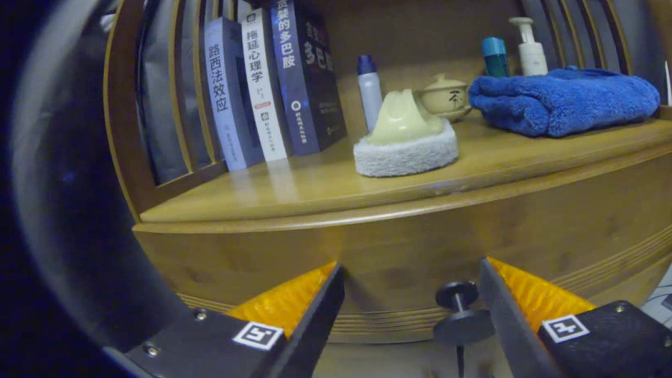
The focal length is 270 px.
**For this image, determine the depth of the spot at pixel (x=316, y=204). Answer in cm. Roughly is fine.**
16

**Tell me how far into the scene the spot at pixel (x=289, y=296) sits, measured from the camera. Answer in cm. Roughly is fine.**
12

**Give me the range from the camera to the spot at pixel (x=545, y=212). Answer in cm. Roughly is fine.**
12

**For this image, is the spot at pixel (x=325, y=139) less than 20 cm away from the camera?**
no

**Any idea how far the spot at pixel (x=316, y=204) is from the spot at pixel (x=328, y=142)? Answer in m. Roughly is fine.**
0.23

